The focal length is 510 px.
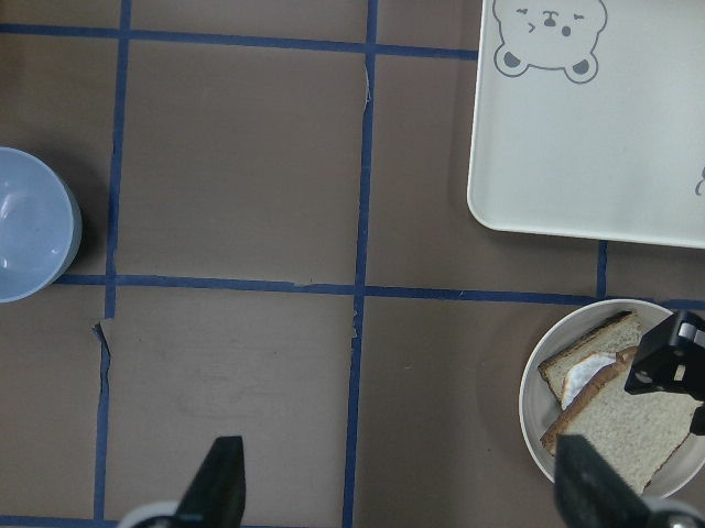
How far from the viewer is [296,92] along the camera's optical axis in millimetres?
498

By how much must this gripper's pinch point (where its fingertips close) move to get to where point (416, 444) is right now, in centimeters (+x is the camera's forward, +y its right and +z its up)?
(34.0, 4.8, -11.8)

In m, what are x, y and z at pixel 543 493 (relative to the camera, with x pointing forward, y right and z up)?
(0.505, 0.186, -0.226)

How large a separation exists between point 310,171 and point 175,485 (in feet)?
1.086

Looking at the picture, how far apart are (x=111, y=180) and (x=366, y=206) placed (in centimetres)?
24.6

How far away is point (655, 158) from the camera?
1.667ft

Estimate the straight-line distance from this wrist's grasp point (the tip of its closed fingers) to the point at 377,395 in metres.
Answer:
0.346

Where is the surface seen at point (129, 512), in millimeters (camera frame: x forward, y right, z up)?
(490, -217, -237)

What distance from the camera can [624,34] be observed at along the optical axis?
1.666 ft

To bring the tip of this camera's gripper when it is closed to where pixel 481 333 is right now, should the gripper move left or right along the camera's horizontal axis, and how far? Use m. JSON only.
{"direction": "right", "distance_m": 0.112}

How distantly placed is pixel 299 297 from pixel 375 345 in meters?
0.088

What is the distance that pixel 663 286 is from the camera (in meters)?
0.510

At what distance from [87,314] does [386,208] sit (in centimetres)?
30.5

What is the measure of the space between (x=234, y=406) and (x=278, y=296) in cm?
11.4

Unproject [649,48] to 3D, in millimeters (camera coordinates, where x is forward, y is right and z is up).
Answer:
(508, 294, 217)

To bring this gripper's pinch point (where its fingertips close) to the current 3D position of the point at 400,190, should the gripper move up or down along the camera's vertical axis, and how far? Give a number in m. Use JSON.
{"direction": "up", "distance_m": 0.131}

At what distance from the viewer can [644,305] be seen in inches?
18.92

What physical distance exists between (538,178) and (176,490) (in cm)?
46.4

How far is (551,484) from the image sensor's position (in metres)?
0.506

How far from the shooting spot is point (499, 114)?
50.3 cm

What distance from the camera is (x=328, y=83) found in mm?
499

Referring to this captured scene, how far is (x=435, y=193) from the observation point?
0.502 metres
